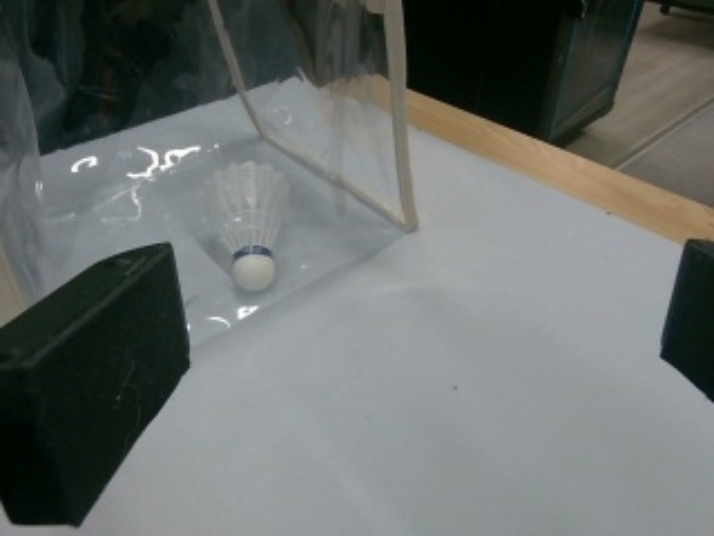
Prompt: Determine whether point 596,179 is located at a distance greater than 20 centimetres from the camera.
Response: yes

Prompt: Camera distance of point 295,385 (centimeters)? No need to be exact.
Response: roughly 26 centimetres

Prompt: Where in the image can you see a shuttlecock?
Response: 248,224

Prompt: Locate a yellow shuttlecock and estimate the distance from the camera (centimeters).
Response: not found

